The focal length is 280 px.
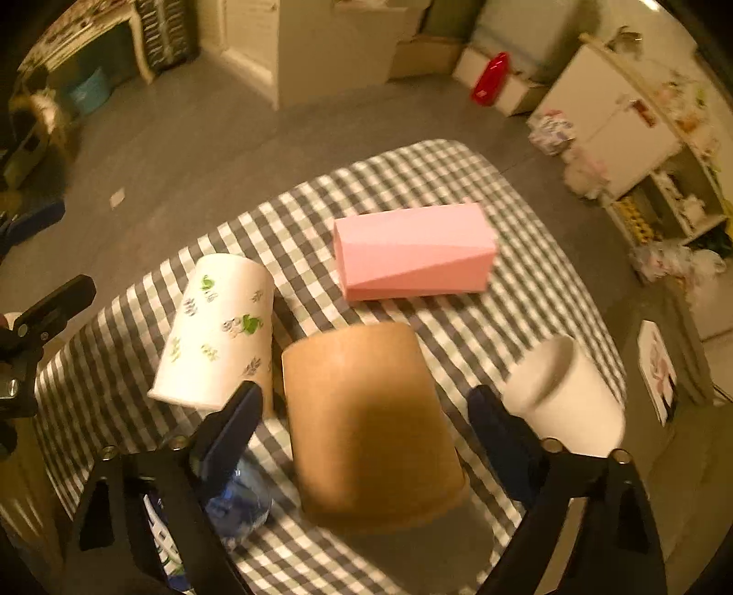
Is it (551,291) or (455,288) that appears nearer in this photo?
(455,288)

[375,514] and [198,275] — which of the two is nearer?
[375,514]

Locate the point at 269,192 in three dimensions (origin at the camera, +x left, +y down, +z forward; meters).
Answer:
(0.302, -0.357, 0.793)

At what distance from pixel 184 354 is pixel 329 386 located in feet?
0.259

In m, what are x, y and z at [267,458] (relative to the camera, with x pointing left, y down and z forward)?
(0.064, 0.097, 0.156)

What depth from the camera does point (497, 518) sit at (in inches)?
6.42

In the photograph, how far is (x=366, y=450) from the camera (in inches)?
3.96

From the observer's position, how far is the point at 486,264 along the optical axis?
0.573 ft

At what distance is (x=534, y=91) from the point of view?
1.048 m

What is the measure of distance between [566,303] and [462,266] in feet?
0.523

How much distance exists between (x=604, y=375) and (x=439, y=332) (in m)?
0.217

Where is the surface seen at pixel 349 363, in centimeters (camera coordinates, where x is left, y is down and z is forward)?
(0.7, 2.3, 11.3)

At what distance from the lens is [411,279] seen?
173 millimetres

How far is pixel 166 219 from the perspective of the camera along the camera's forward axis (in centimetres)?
70.8

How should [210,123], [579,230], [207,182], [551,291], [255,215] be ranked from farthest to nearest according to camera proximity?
[579,230] > [210,123] > [207,182] > [551,291] > [255,215]

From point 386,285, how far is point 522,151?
4.873ft

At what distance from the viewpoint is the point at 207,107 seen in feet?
2.896

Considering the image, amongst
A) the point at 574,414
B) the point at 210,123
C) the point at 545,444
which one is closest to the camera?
the point at 545,444

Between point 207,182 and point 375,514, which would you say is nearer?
point 375,514

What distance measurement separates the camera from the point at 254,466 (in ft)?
0.499

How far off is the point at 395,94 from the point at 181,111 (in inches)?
40.65

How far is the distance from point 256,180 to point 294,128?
0.302 m

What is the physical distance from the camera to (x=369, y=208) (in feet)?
0.736
